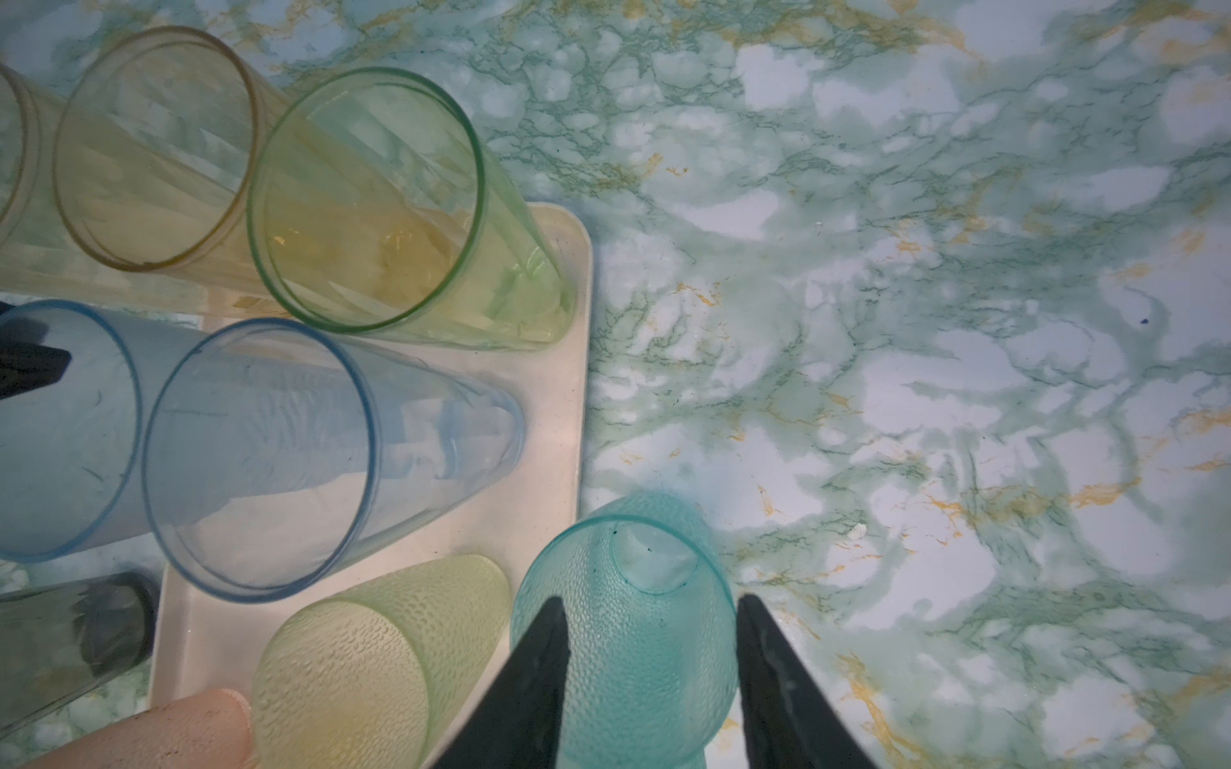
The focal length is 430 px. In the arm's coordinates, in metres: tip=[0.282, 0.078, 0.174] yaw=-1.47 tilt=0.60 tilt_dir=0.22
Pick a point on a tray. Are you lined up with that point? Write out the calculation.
Tray: pixel (211, 636)
Spot straight below the gripper: (663, 504)
Offset right in the image ≈ -0.297 m
Offset up in the image ≈ -0.086 m
Image right, in the arm's axes = (cos(yaw), sin(yaw)) = (cos(-1.47), sin(-1.47)) = (0.101, -0.995)
Image up, in the arm's axes = (-sin(yaw), cos(yaw)) = (0.995, 0.101)
Move = offset right × image right + offset up × image up = -0.297 × (0.101, -0.995) + (-0.086) × (0.995, 0.101) = (-0.116, 0.287) m
New position = tip + move = (0.282, 0.078) + (-0.116, 0.287) = (0.166, 0.365) m
Length of the move = √((-0.116)² + 0.287²) = 0.310 m
Lined up (within 0.02 m)? 0.310 ≥ 0.02, so no
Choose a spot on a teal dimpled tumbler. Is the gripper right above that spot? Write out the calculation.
Teal dimpled tumbler: pixel (630, 567)
Spot straight below the gripper: (663, 504)
Offset right in the image ≈ -0.020 m
Offset up in the image ≈ -0.034 m
Image right, in the arm's axes = (cos(yaw), sin(yaw)) = (cos(-1.47), sin(-1.47)) = (0.101, -0.995)
Image up, in the arm's axes = (-sin(yaw), cos(yaw)) = (0.995, 0.101)
Move = offset right × image right + offset up × image up = -0.020 × (0.101, -0.995) + (-0.034) × (0.995, 0.101) = (-0.036, 0.016) m
New position = tip + move = (0.282, 0.078) + (-0.036, 0.016) = (0.246, 0.094) m
Length of the move = √((-0.036)² + 0.016²) = 0.039 m
Lined up (within 0.02 m)? 0.039 ≥ 0.02, so no
